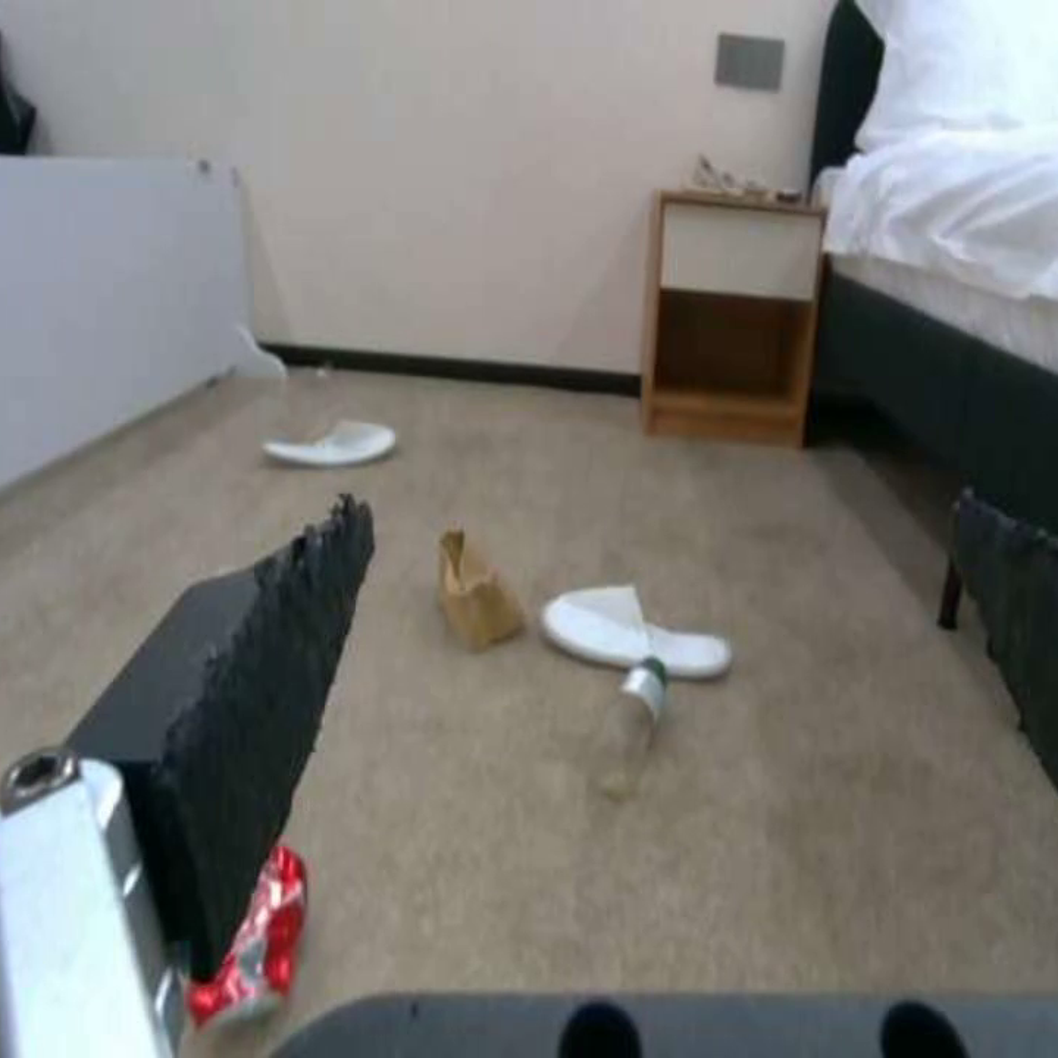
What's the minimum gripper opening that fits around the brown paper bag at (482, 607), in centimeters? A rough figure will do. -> Maybe 8 cm.
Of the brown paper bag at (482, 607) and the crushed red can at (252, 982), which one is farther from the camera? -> The brown paper bag lies farther out.
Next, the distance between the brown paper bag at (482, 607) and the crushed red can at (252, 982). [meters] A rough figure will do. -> Just about 0.47 m.
